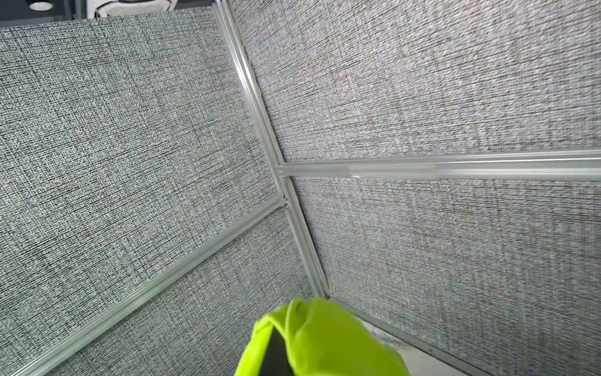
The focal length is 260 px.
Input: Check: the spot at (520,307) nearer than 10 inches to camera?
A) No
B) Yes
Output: A)
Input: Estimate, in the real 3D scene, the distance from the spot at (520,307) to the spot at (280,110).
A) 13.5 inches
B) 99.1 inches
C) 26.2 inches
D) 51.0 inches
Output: C)
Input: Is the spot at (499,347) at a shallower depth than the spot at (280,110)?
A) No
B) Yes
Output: B)
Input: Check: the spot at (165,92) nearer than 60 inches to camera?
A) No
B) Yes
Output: B)
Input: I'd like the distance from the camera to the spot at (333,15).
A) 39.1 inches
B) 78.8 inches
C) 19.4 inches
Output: C)
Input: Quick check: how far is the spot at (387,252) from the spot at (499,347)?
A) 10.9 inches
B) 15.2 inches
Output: A)
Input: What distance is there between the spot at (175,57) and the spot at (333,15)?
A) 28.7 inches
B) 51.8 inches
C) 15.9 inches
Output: C)
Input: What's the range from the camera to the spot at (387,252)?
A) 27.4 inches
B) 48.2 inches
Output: A)
